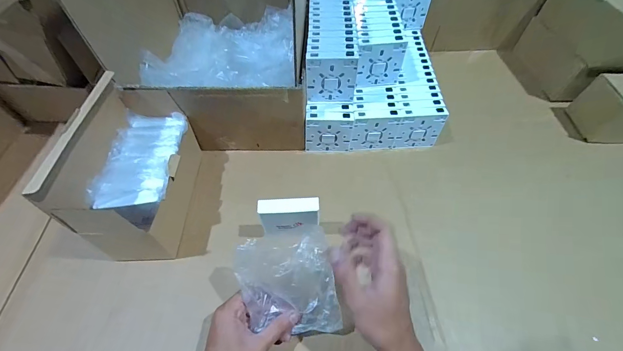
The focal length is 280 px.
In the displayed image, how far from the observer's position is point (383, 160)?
22.50 inches

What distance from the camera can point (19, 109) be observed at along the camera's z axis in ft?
1.879

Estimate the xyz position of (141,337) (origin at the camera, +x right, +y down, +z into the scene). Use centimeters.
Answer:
(-22.8, 21.7, 38.2)

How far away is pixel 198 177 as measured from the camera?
1.702 ft

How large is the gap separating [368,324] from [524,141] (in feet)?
1.770

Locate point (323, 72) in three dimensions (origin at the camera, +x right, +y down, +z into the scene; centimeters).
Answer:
(2.0, -17.2, 47.5)

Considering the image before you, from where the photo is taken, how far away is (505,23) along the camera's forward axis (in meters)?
0.719

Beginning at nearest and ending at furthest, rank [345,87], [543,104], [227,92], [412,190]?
[227,92] → [345,87] → [412,190] → [543,104]

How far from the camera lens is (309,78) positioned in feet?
1.585

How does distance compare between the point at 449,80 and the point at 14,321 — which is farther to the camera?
the point at 449,80

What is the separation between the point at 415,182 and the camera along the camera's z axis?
1.829 feet

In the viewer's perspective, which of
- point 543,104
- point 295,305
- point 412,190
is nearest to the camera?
point 295,305

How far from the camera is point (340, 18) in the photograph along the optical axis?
0.522m

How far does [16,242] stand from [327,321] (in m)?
0.493

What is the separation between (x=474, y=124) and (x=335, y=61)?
0.381m

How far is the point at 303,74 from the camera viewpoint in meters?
0.482

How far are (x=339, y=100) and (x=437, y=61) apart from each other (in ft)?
1.269

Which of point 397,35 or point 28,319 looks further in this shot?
point 397,35

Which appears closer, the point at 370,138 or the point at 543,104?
the point at 370,138

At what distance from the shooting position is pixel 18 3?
1.608 feet

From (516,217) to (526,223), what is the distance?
1.9cm

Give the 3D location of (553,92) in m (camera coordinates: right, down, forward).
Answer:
(0.540, -0.185, 0.636)

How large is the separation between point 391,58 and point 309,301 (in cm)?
42.1
